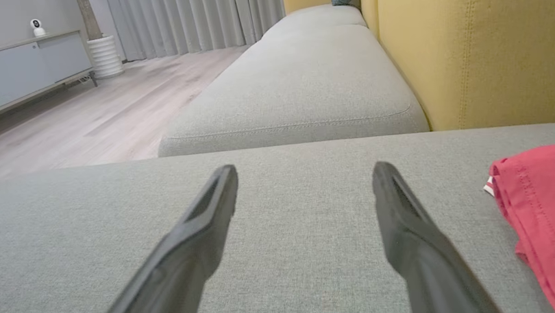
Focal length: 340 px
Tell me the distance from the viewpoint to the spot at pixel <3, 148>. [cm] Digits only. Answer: 197.8
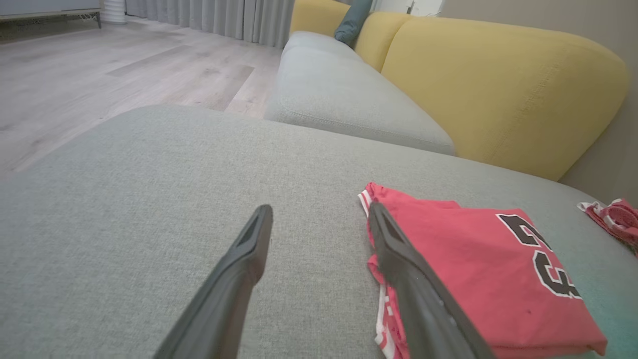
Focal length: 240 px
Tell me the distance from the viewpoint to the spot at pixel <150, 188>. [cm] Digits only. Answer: 23.6
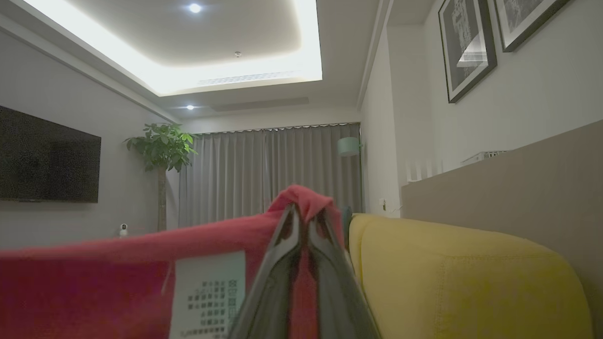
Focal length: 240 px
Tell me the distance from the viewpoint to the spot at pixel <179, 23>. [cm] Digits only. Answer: 246.4
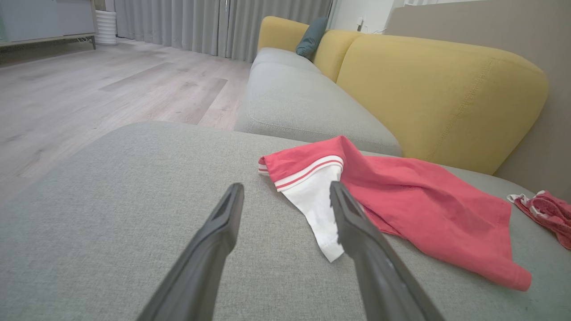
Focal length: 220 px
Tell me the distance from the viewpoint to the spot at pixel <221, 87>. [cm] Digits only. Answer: 203.6
